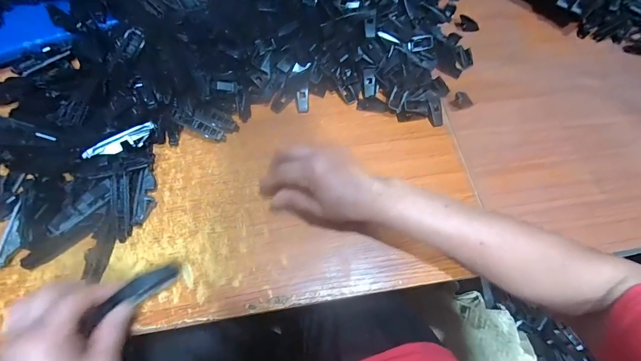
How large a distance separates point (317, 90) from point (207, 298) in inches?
12.06

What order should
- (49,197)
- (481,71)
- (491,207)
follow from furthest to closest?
(481,71)
(491,207)
(49,197)

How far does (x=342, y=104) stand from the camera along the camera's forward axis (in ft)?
1.477

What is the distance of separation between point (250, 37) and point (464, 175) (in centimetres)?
34.8

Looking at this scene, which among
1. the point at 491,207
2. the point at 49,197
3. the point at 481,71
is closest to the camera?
the point at 49,197

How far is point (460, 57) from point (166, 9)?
429 mm

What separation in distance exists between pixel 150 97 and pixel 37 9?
0.891ft

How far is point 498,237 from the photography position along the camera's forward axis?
301 millimetres

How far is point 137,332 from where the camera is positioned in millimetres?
318

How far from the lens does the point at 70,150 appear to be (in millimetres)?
367

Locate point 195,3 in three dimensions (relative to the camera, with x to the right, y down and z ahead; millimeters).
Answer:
(-176, -249, 445)

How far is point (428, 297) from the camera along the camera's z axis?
0.578 metres

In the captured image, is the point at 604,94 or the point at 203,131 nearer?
the point at 203,131

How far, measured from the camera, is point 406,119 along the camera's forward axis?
17.34 inches

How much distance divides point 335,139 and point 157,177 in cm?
23.1

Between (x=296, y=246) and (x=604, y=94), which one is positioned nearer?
(x=296, y=246)

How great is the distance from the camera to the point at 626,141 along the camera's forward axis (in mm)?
457

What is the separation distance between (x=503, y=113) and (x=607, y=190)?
0.542 feet

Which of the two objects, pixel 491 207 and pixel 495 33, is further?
pixel 495 33

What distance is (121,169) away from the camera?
36.4 centimetres

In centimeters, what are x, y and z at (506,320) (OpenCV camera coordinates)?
(32.4, 24.2, 54.8)

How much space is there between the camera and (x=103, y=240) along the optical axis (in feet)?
1.163

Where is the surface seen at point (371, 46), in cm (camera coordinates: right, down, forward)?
(7.0, -18.6, 43.7)
